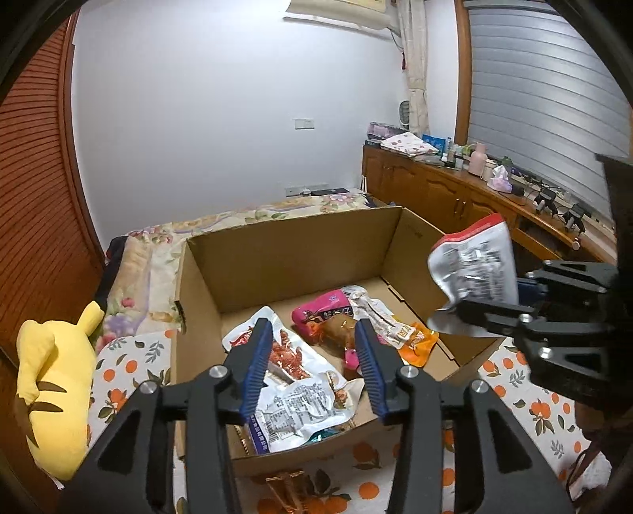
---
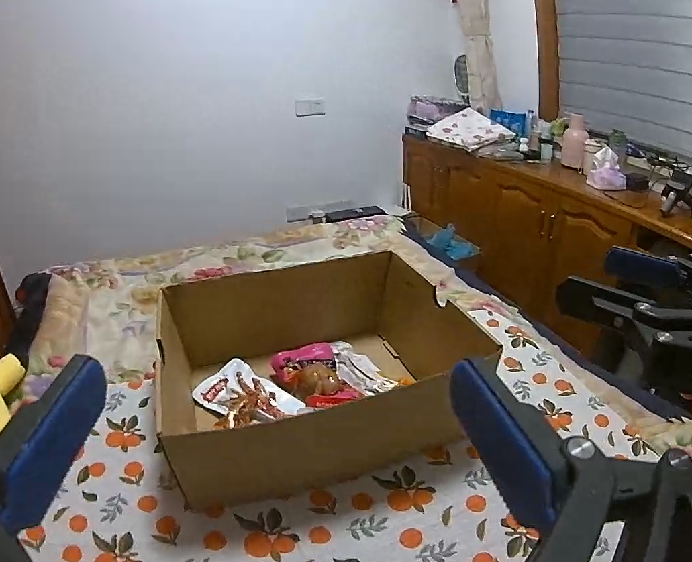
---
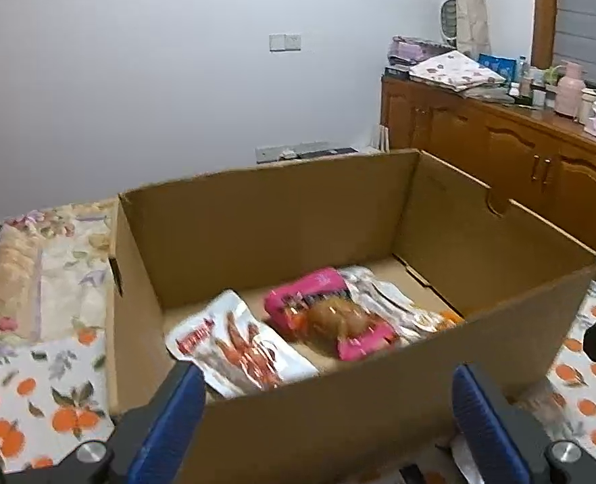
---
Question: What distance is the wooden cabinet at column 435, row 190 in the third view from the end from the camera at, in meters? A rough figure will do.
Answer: Maybe 1.46 m.

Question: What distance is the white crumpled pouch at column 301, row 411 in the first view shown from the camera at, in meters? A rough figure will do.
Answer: That's 0.18 m.

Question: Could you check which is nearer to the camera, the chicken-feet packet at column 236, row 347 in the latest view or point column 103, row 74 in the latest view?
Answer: Going with the chicken-feet packet at column 236, row 347 in the latest view.

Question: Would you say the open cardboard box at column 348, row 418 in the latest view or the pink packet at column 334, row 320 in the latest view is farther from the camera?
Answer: The pink packet.

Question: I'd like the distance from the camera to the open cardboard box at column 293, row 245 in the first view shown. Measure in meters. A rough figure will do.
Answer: Roughly 0.31 m.

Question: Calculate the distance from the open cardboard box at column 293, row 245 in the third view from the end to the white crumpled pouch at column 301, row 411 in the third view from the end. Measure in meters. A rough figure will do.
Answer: It comes to 0.20 m.

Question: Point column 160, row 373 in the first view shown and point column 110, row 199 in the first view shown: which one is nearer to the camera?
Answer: Closer: point column 160, row 373 in the first view shown

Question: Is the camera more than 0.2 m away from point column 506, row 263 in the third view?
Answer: Yes

